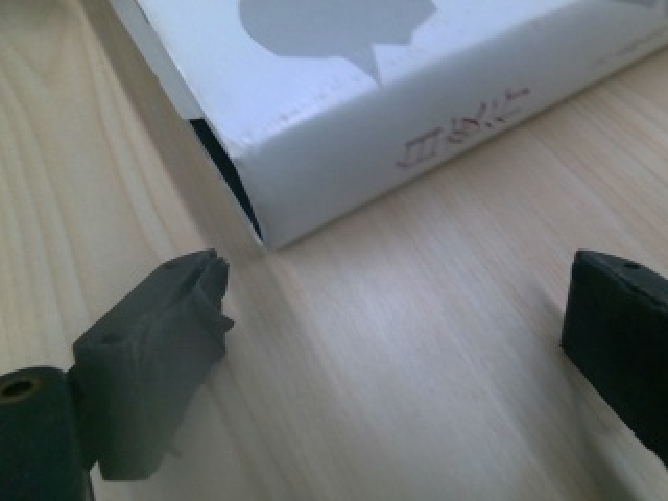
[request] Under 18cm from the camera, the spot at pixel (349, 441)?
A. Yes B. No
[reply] A
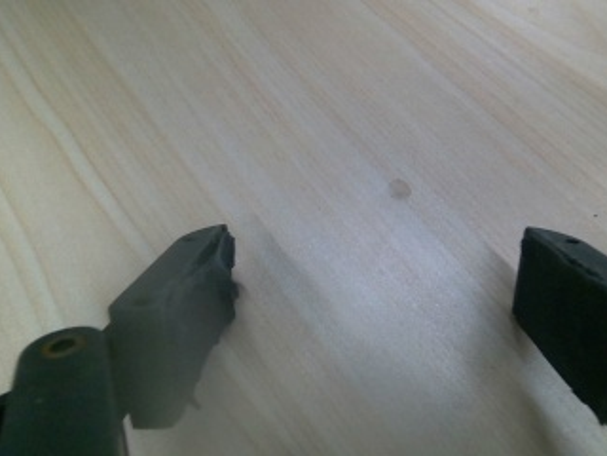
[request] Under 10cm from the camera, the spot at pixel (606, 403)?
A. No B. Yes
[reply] B
